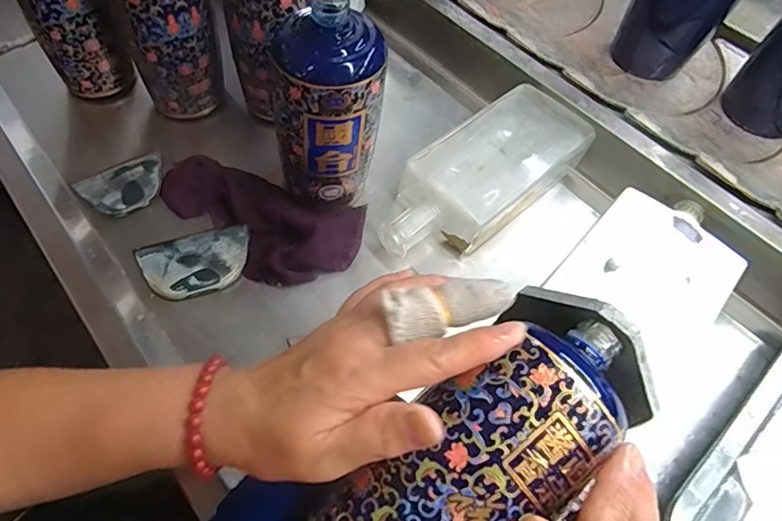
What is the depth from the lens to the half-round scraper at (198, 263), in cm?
42.5
